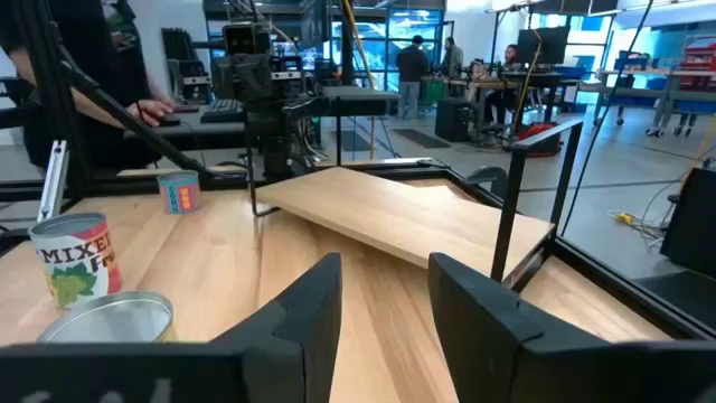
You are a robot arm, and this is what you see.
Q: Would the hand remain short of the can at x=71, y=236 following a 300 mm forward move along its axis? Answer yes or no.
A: no
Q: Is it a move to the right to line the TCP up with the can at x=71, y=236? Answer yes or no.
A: no
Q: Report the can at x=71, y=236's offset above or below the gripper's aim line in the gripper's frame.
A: 98 mm down
